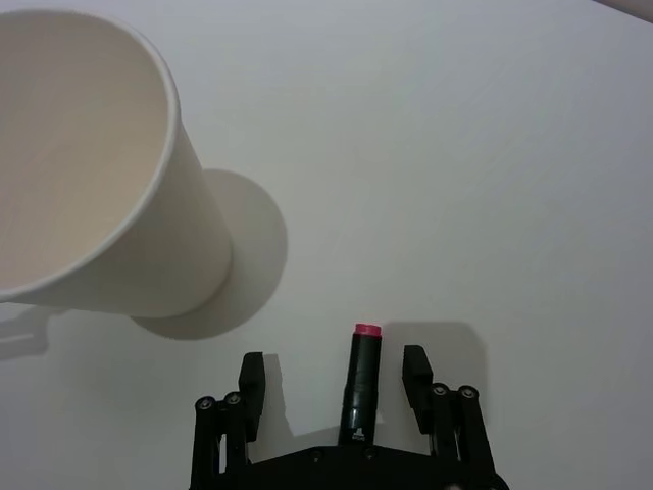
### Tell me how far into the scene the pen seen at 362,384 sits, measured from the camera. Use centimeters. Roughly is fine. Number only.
18

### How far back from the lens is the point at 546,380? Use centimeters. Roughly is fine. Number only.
20

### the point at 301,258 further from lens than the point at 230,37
no

